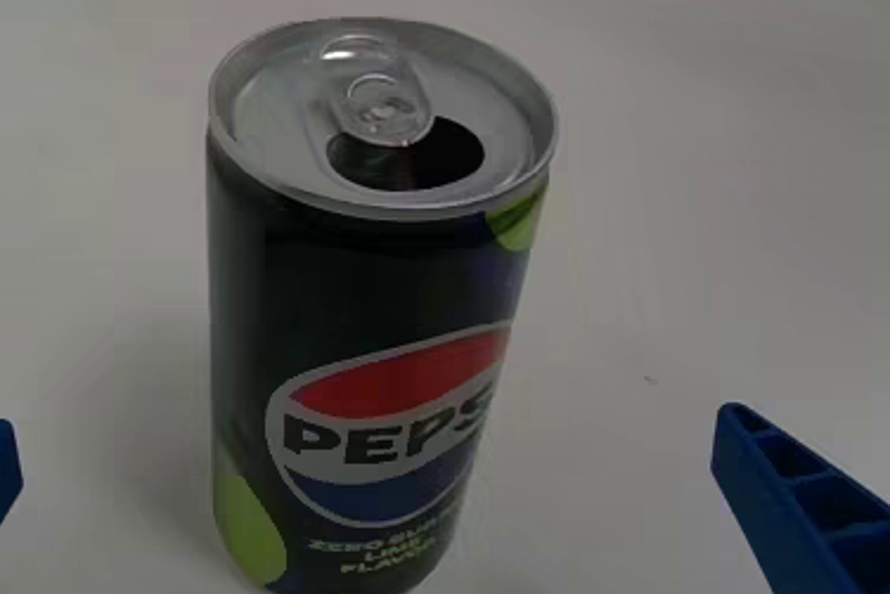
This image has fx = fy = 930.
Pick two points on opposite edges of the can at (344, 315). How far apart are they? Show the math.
Physical size ≈ 4.9 cm
Opposite edges: (209, 315), (514, 315)
Size in pixels = 514 - 209 = 305 px
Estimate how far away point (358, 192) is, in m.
0.124
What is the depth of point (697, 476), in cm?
21.5
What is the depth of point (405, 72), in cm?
14.6
